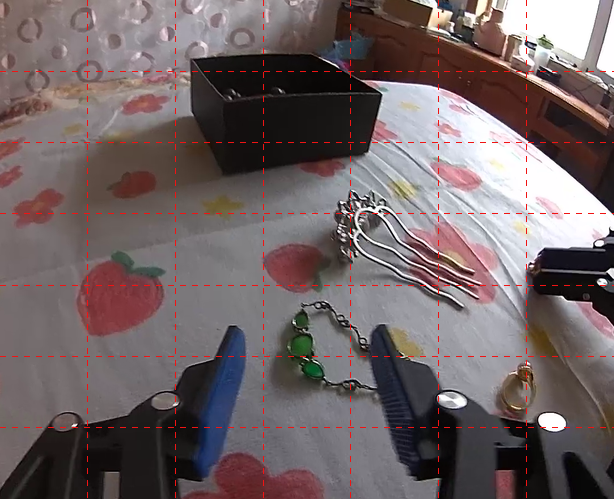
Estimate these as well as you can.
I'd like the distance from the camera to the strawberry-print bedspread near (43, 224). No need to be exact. 187 mm.
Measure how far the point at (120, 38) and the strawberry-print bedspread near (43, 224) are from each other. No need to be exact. 1939 mm.
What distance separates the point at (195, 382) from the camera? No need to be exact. 82 mm.
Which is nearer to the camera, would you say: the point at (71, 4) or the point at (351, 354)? The point at (351, 354).
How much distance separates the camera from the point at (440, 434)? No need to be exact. 67 mm.
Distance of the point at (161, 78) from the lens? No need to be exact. 1168 mm.
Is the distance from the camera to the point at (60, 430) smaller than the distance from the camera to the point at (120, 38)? Yep.
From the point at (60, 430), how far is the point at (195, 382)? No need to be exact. 38 mm.
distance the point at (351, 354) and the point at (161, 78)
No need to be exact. 1378 mm.
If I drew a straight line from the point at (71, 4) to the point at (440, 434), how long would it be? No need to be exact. 2174 mm.
